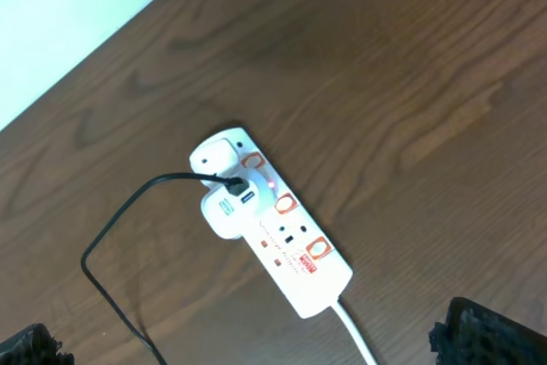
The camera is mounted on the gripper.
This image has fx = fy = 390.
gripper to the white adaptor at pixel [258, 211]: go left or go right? Right.
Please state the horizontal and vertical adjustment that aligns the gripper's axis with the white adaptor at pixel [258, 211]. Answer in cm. 2.0 cm right, 8.5 cm down.
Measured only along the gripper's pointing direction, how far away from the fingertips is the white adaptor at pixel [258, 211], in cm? About 25.1 cm.
